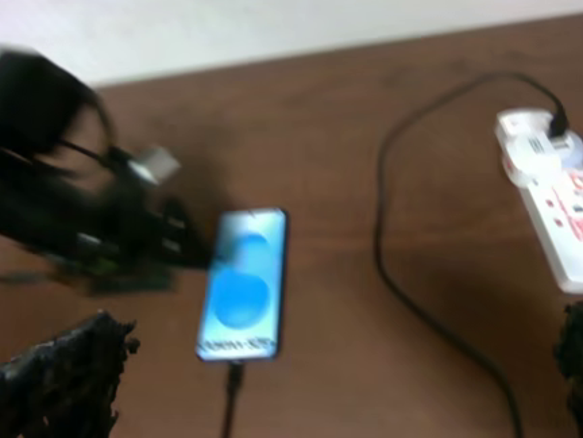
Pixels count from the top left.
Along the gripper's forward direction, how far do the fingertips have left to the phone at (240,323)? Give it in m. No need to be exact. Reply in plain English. I'd say 0.25 m.
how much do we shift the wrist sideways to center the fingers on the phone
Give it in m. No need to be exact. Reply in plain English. Looks like 0.09 m to the left.
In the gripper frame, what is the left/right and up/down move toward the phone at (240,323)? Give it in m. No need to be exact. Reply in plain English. Move the gripper 0.09 m to the left and 0.21 m down.
